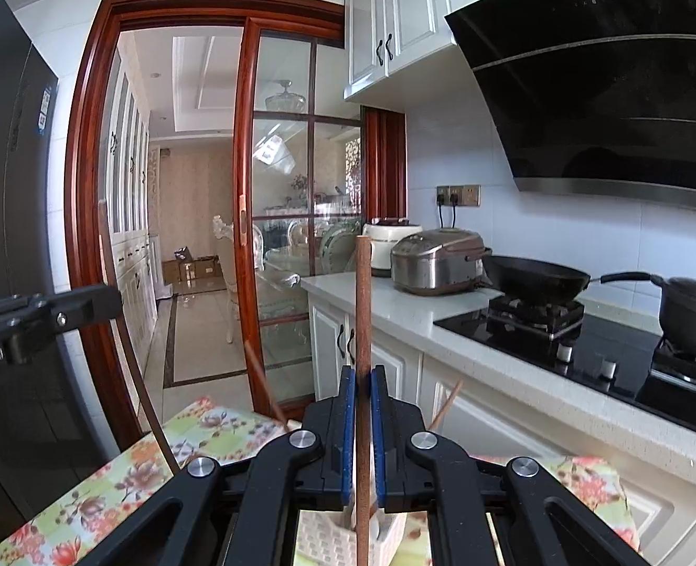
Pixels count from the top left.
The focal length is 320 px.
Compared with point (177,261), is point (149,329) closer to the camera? Yes
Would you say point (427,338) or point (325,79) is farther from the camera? Point (325,79)
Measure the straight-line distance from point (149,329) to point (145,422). About 1.49 metres
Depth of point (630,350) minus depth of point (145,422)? About -0.99 metres
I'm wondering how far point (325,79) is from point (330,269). About 1.02 metres
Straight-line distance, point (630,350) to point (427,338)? About 0.50 metres
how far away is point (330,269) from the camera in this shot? About 1.69 metres
